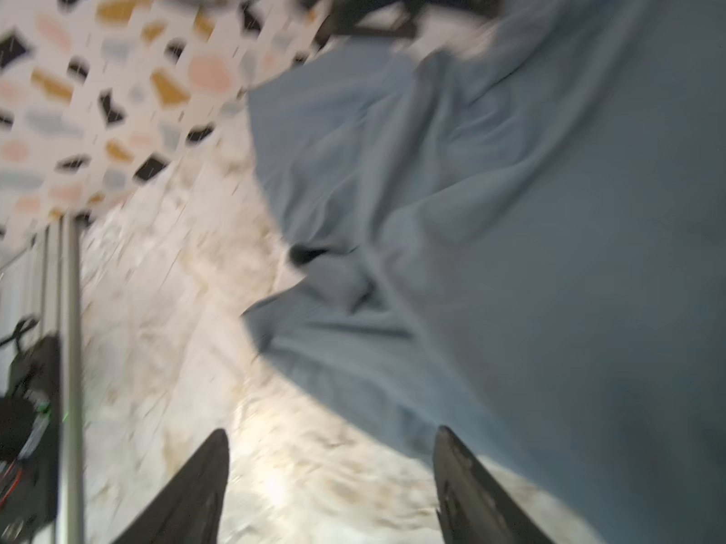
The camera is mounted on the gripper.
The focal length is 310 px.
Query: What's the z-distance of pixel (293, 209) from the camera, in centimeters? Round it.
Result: 32 cm
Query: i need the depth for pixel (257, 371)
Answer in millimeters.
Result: 265 mm
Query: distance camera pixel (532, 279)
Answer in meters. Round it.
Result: 0.24 m
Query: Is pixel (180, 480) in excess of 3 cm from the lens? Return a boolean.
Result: True
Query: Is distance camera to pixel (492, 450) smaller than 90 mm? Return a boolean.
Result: False
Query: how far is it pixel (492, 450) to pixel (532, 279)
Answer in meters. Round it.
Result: 0.11 m
